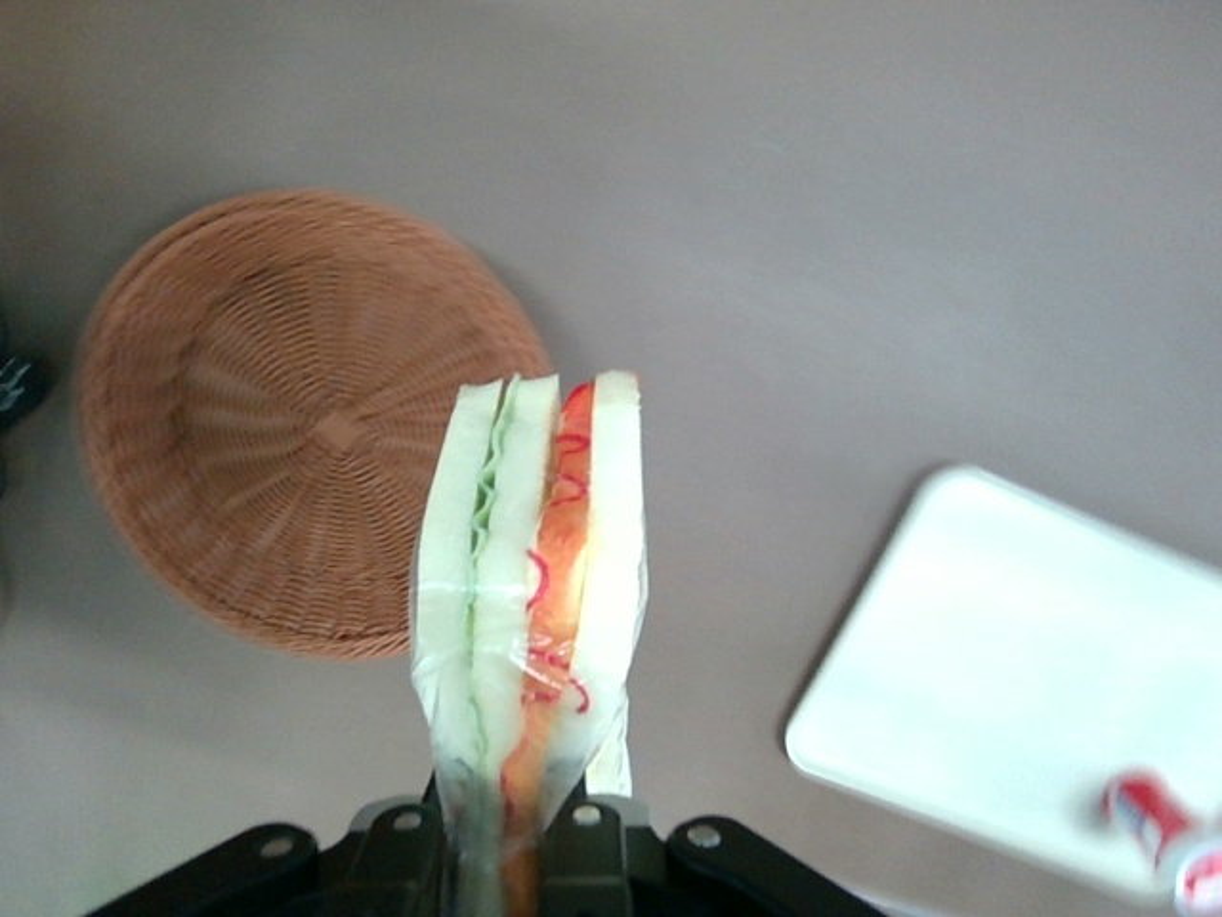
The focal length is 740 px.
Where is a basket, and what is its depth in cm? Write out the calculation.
Location: (277, 354)
Endpoints: (188, 599), (389, 210)
Span in the image = √((389 − 188)² + (599 − 210)²) = 438 px
True span ≈ 27.9 cm
Depth = focal length × true span / span in the image = 740 × 27.9 / 438 = 47.1 cm
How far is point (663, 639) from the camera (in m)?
0.552
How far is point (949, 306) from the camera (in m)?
0.493
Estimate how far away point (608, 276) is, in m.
0.484
